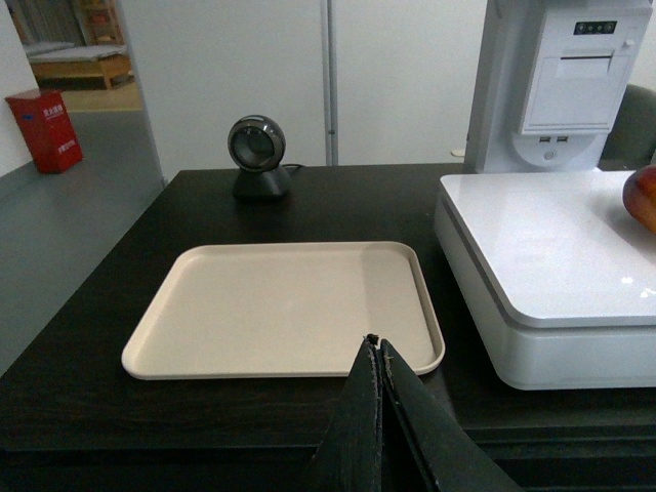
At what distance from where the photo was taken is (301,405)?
0.349m

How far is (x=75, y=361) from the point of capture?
39.4 centimetres

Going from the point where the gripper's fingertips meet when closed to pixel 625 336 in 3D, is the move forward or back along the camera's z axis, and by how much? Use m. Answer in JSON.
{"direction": "forward", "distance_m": 0.207}

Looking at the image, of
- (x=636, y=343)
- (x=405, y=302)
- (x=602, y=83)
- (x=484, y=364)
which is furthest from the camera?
(x=602, y=83)

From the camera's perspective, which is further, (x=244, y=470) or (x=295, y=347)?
(x=295, y=347)

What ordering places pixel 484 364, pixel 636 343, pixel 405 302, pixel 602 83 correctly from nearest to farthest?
pixel 636 343 < pixel 484 364 < pixel 405 302 < pixel 602 83

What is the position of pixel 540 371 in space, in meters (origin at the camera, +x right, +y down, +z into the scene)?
(0.158, 0.092, 0.320)

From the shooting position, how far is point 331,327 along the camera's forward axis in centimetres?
42.0

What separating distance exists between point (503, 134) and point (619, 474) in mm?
425

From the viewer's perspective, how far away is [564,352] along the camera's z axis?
31.3cm

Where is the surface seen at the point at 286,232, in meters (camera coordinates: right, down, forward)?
(-0.075, -0.032, 0.600)

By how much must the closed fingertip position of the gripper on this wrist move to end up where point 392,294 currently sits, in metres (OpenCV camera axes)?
(0.052, 0.023, 0.362)

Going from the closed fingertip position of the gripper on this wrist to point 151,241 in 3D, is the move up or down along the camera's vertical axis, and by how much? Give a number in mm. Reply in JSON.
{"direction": "up", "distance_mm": 40}

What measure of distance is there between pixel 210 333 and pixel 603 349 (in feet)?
1.146

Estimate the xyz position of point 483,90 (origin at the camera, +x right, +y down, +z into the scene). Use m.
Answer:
(0.207, -0.234, 0.588)

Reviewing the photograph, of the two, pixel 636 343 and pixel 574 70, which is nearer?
pixel 636 343

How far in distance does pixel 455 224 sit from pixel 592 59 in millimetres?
278

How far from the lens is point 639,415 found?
12.93 inches

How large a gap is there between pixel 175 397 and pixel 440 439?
0.345m

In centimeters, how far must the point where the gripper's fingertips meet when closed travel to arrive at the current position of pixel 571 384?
29.9

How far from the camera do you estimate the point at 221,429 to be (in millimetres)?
332

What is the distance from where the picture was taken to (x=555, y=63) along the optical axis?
19.68 inches

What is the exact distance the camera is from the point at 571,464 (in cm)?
33.3

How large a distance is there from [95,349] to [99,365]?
0.026 metres

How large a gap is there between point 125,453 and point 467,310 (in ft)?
1.117

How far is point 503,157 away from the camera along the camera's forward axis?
23.43 inches
